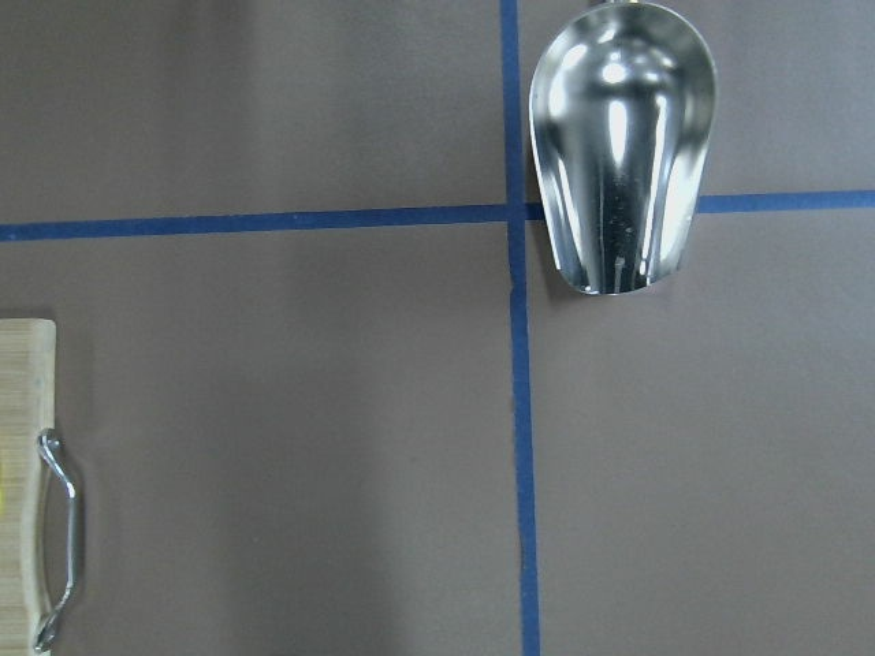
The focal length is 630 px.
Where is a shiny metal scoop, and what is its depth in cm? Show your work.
Pixel: (624, 85)
Opposite edges: (533, 147), (706, 147)
Span in pixels = 706 - 533 = 173 px
True span ≈ 9.1 cm
Depth = focal length × true span / span in pixels = 630 × 9.1 / 173 = 33.1 cm
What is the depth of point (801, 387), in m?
0.36
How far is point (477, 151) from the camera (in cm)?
36.4
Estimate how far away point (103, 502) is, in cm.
35.3
